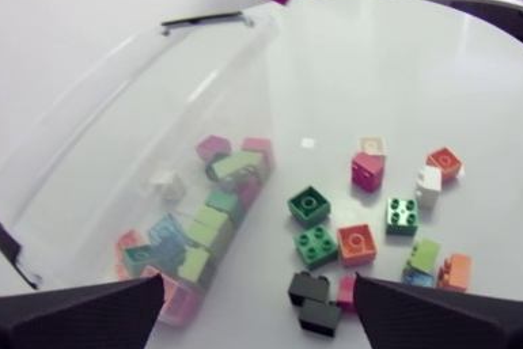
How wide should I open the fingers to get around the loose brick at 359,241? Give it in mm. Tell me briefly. Approximately 34 mm.
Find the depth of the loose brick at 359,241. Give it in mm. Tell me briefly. I'd estimate 273 mm.
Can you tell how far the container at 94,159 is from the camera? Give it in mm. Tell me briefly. The container at 94,159 sits about 297 mm away.
